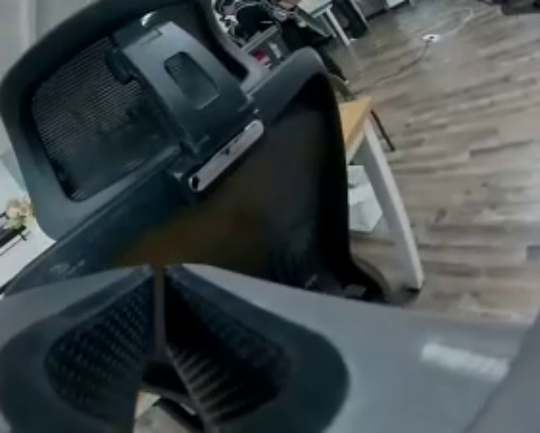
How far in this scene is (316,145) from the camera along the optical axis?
1.459 ft

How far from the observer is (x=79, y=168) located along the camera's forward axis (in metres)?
0.252

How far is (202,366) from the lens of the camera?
0.355 feet

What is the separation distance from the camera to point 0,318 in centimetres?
5.5

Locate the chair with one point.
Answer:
(162, 120)

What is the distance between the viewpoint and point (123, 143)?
10.41 inches

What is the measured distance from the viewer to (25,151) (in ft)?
0.692

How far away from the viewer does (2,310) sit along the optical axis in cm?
5.9

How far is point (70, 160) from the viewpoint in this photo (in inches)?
9.59
